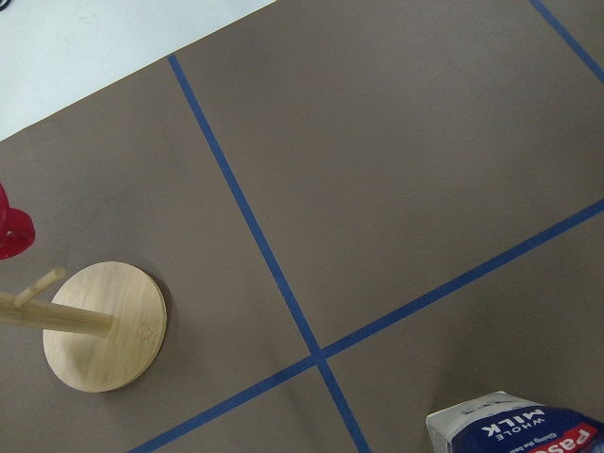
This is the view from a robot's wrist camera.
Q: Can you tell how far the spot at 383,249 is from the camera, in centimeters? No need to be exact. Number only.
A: 44
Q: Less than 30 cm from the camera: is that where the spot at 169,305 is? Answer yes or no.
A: no
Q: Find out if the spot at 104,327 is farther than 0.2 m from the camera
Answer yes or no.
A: yes
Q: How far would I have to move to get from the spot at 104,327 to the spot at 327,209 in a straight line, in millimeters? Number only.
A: 247
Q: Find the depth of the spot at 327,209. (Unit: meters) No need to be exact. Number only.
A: 0.46
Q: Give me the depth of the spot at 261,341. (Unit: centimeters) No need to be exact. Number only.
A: 42
